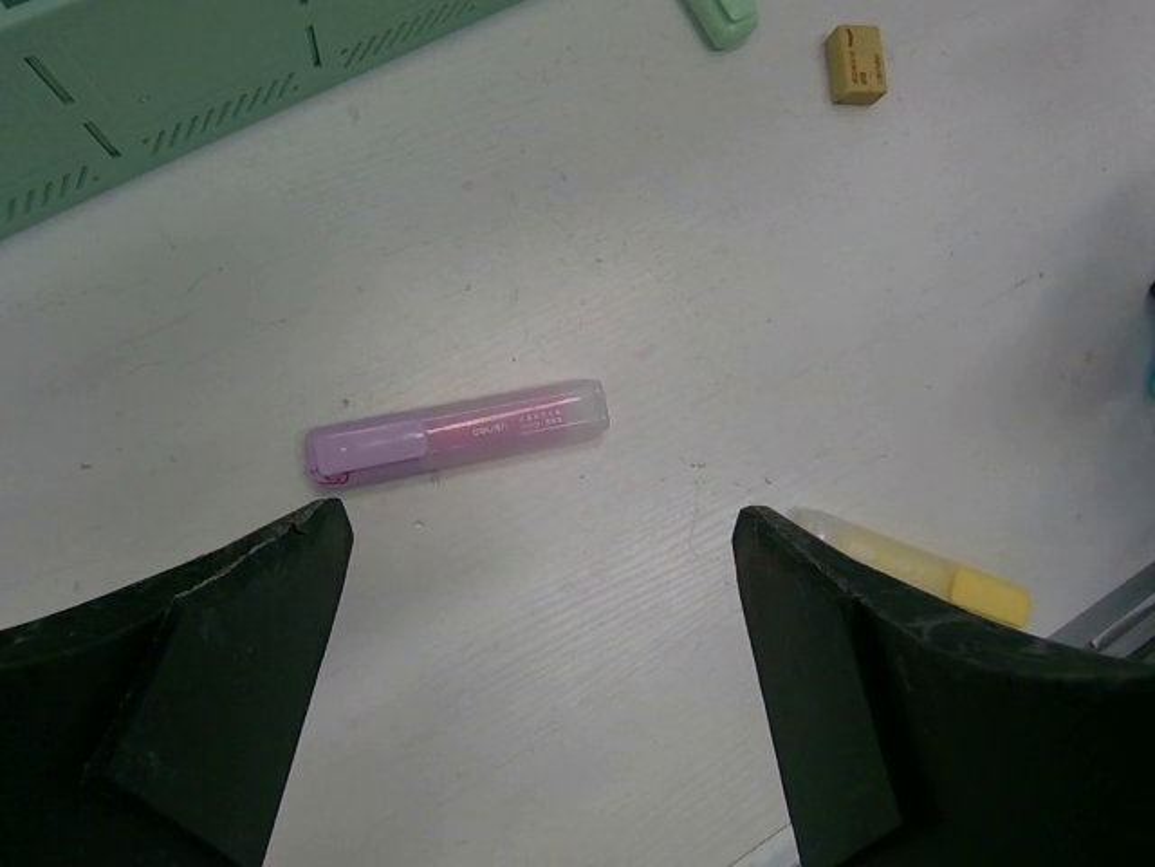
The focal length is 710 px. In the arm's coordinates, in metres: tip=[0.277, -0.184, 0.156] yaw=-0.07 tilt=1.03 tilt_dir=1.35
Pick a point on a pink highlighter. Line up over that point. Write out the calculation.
Pink highlighter: at (439, 438)
Where the gripper would land: (472, 526)
Gap right in the picture ≈ -0.015 m
Gap up in the picture ≈ 0.033 m
Picture right, in the arm's axes = (cos(yaw), sin(yaw)) = (cos(-0.07), sin(-0.07)) = (0.998, -0.070)
Picture up, in the arm's axes = (-sin(yaw), cos(yaw)) = (0.070, 0.998)
Move = gap right × picture right + gap up × picture up = -0.015 × (0.998, -0.070) + 0.033 × (0.070, 0.998) = (-0.013, 0.034) m
Goal = tip + move = (0.277, -0.184) + (-0.013, 0.034) = (0.264, -0.150) m
Distance to move = √((-0.013)² + 0.034²) = 0.036 m
Lined up already (within 0.02 m)? 0.036 ≥ 0.02, so no
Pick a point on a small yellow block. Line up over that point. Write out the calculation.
Small yellow block: at (856, 62)
Where the gripper would land: (472, 526)
Gap right in the picture ≈ 0.171 m
Gap up in the picture ≈ 0.212 m
Picture right, in the arm's axes = (cos(yaw), sin(yaw)) = (cos(-0.07), sin(-0.07)) = (0.998, -0.070)
Picture up, in the arm's axes = (-sin(yaw), cos(yaw)) = (0.070, 0.998)
Move = gap right × picture right + gap up × picture up = 0.171 × (0.998, -0.070) + 0.212 × (0.070, 0.998) = (0.185, 0.200) m
Goal = tip + move = (0.277, -0.184) + (0.185, 0.200) = (0.462, 0.016) m
Distance to move = √(0.185² + 0.200²) = 0.272 m
Lined up already (within 0.02 m)? 0.272 ≥ 0.02, so no
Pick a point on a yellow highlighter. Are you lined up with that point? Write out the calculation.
Yellow highlighter: at (977, 591)
Where the gripper would land: (472, 526)
Gap right in the picture ≈ 0.221 m
Gap up in the picture ≈ -0.029 m
Picture right, in the arm's axes = (cos(yaw), sin(yaw)) = (cos(-0.07), sin(-0.07)) = (0.998, -0.070)
Picture up, in the arm's axes = (-sin(yaw), cos(yaw)) = (0.070, 0.998)
Move = gap right × picture right + gap up × picture up = 0.221 × (0.998, -0.070) + (-0.029) × (0.070, 0.998) = (0.219, -0.044) m
Goal = tip + move = (0.277, -0.184) + (0.219, -0.044) = (0.496, -0.228) m
Distance to move = √(0.219² + (-0.044)²) = 0.223 m
Lined up (within 0.02 m)? 0.223 ≥ 0.02, so no
